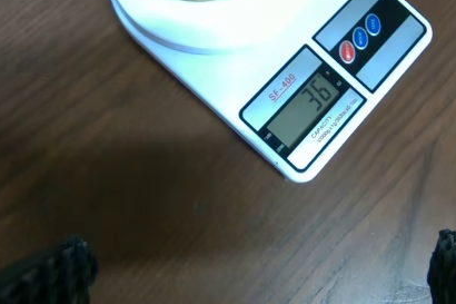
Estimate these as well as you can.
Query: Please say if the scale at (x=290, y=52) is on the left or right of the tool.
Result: right
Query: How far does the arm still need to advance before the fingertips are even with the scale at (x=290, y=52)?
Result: ~16.6 centimeters
